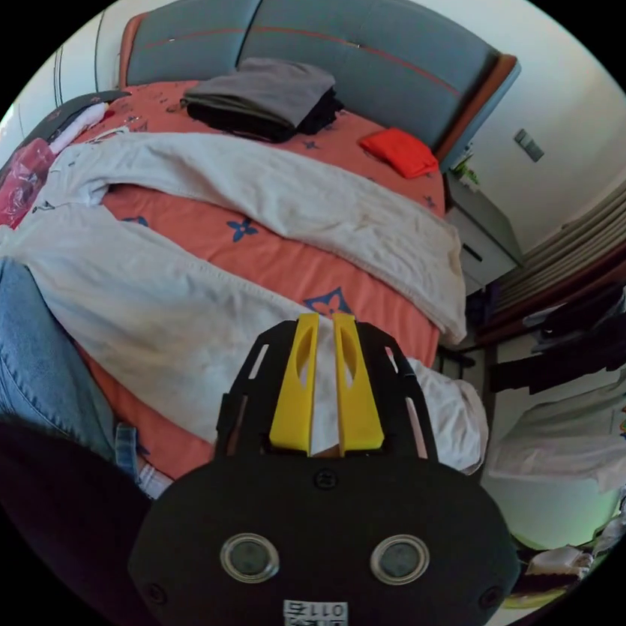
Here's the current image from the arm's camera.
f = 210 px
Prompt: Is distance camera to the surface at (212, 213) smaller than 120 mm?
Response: no

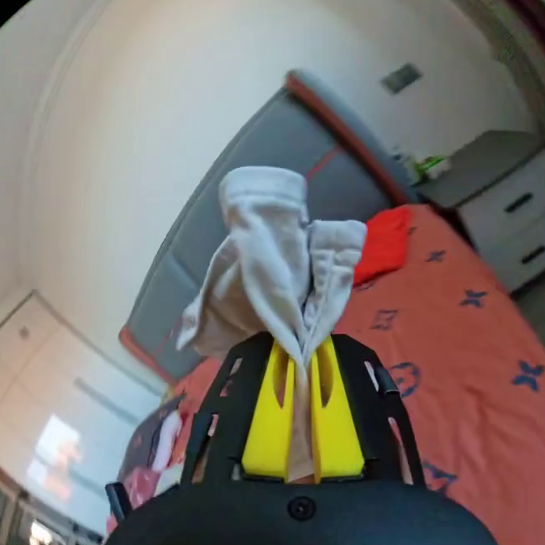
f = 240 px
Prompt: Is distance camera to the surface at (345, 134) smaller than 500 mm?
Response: no

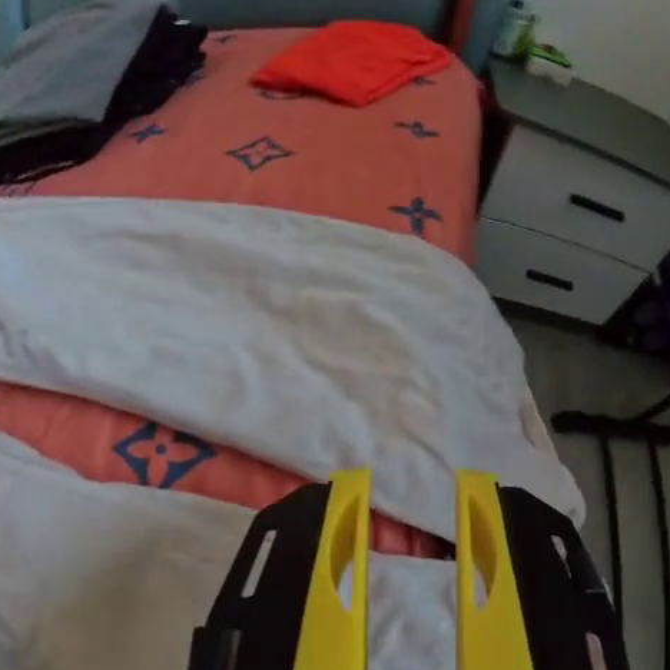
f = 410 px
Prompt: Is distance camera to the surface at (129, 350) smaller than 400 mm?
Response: yes

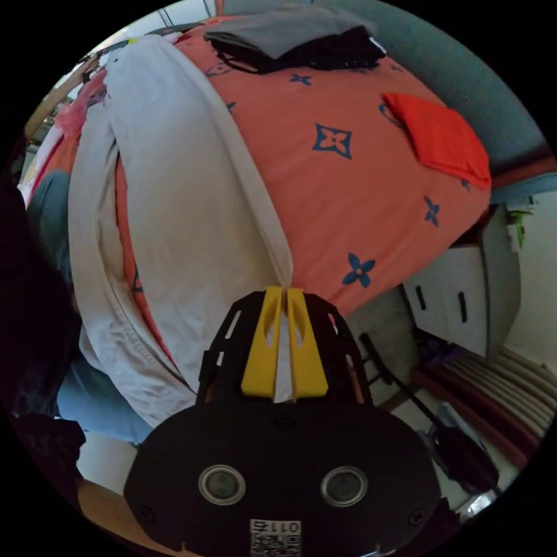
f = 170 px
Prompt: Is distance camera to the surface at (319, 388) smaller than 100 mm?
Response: yes

